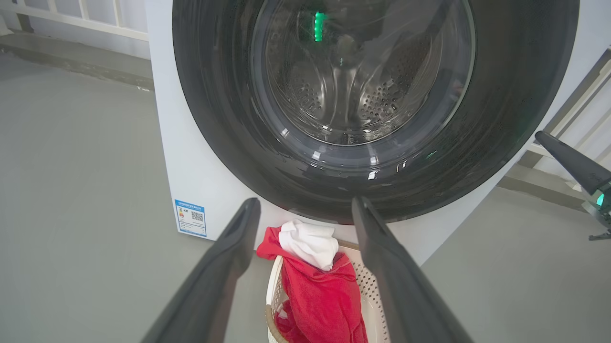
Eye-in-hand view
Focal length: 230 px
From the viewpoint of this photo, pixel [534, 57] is 26.6 cm away.
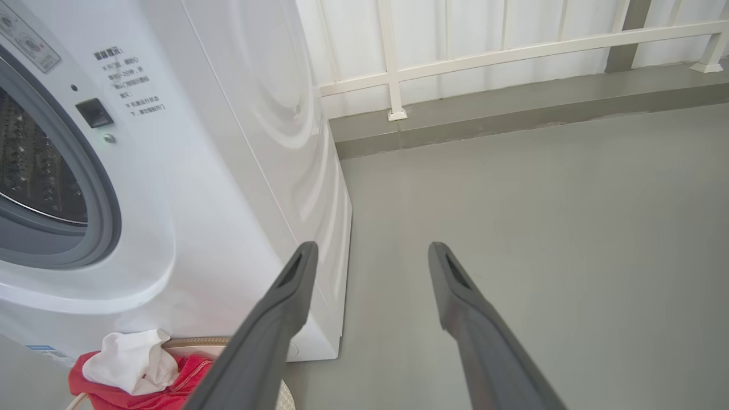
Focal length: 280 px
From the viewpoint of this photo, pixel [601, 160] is 80.2 cm away.
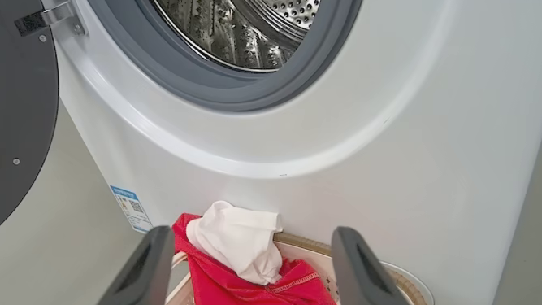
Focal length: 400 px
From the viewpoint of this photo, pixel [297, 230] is 50.2 cm away.
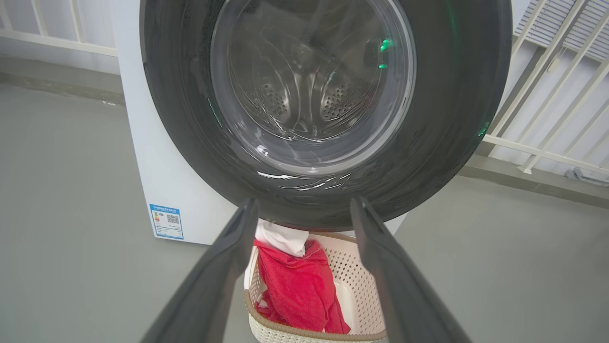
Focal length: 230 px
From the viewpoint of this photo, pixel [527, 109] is 123.5 cm away.
